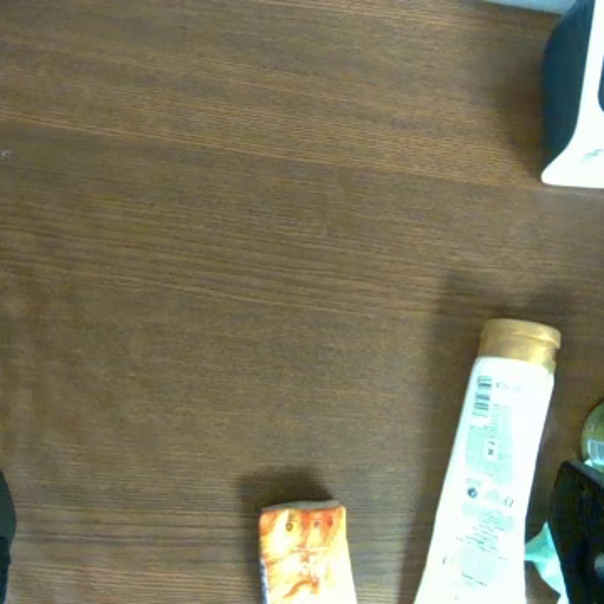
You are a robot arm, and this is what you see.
need to line the fingers up with the orange packet at <307, 577>, which way, left or right?
Answer:
right
How far should you strafe to line up with the tube at <479, 529> in cm?
Answer:
12.1 centimeters right
Tell me the distance from the viewpoint to the orange packet at <307, 577>. (in cm)
Answer:
32.6 centimeters
How far forward must the end effector still travel before its fingertips draw level with the tube at <479, 529> in cm?
Answer:
17.1 centimeters
